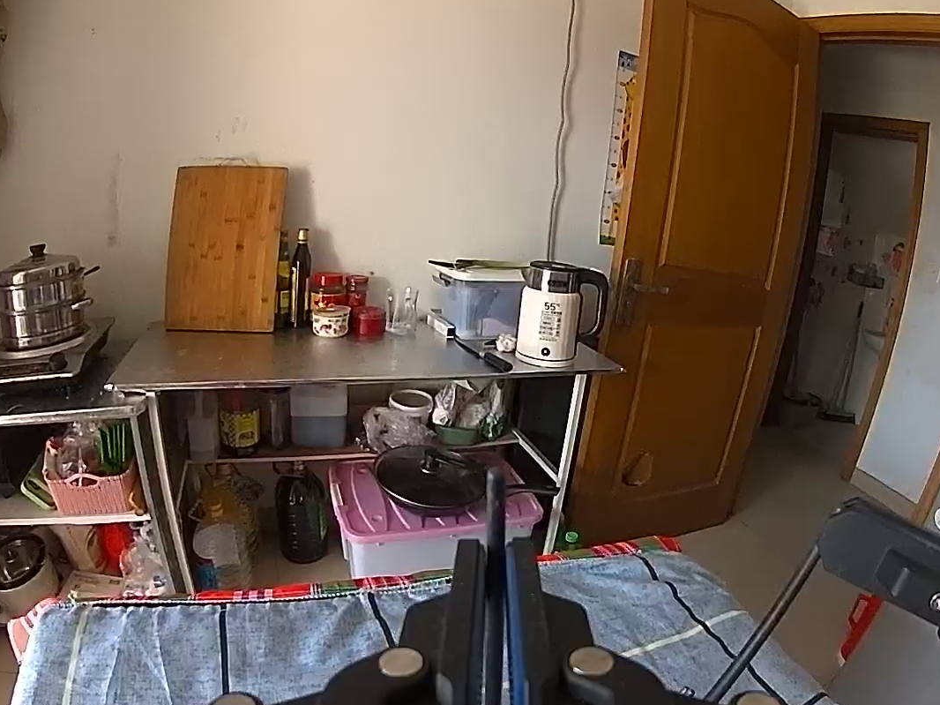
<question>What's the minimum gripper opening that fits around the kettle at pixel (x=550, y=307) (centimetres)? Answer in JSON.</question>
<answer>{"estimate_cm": 21.2}</answer>
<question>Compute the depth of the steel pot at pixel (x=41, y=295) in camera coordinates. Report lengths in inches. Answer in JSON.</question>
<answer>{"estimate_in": 33.7}</answer>
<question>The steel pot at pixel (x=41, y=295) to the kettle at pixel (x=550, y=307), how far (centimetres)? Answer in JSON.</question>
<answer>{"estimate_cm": 117.7}</answer>
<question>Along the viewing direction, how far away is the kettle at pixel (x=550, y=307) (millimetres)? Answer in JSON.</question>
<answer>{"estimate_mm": 1231}</answer>
